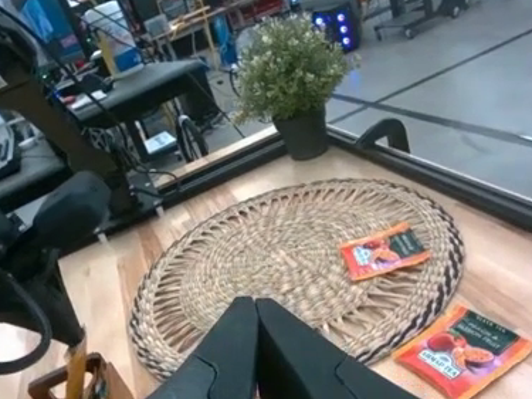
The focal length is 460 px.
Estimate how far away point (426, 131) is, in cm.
294.0
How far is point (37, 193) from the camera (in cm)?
111.9
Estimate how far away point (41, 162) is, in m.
1.18
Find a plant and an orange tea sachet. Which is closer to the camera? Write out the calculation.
Plant: at (295, 67), depth ≈ 65.6 cm
Orange tea sachet: at (468, 350), depth ≈ 34.9 cm
Comparison: 34.9 < 65.6
Answer: orange tea sachet
